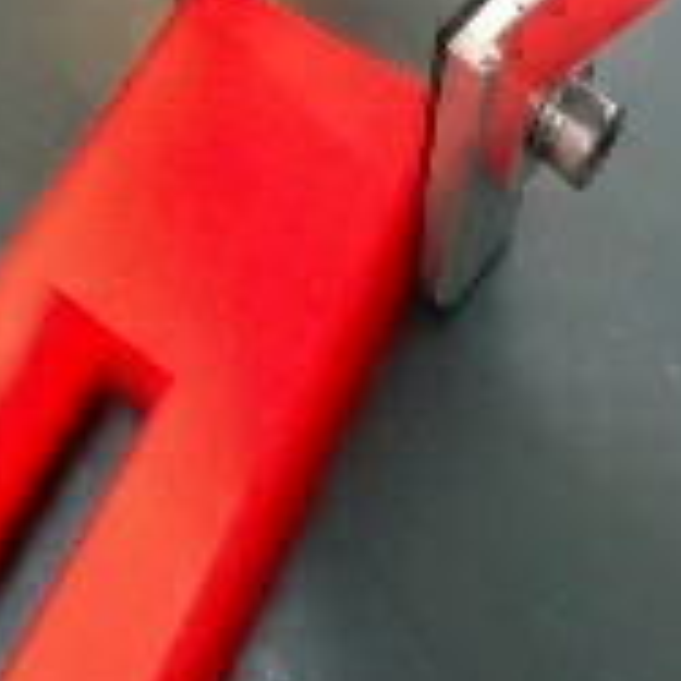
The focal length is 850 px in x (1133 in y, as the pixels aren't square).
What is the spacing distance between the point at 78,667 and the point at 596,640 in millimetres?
69

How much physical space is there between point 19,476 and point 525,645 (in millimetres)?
71

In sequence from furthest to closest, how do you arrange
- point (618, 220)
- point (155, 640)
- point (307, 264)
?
point (618, 220) > point (307, 264) > point (155, 640)

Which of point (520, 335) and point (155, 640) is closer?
point (155, 640)

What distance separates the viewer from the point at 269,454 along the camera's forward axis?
0.109 m

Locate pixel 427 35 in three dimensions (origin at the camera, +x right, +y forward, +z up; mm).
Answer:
(16, 160, 44)

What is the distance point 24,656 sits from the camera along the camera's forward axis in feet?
0.333

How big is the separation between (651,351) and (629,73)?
44 mm

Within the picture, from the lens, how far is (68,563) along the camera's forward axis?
106mm

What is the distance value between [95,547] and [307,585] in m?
0.031

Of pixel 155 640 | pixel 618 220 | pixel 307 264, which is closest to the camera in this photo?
pixel 155 640

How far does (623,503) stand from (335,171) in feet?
0.188

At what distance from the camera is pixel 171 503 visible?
107 mm

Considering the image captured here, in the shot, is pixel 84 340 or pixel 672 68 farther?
pixel 672 68

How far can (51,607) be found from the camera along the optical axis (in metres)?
0.104

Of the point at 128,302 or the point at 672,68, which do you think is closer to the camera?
the point at 128,302

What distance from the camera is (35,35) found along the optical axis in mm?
160

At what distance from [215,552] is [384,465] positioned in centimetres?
3.2

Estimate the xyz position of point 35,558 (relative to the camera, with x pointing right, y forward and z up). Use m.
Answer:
(-0.044, 0.122, -0.024)

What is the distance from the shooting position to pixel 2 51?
0.158 meters

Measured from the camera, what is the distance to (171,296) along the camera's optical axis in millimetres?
120

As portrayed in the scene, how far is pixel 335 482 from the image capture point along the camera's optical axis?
0.419 ft

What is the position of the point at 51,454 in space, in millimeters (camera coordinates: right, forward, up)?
(-44, 128, -13)
